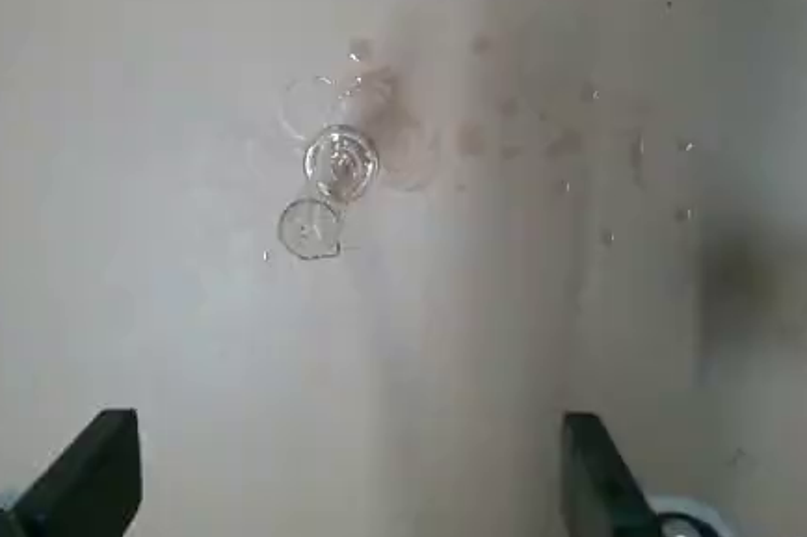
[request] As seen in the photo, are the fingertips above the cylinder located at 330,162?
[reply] No.
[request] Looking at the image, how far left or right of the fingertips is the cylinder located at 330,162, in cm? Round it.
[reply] 5 cm to the left.
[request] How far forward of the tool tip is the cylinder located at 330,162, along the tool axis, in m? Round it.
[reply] 0.43 m.
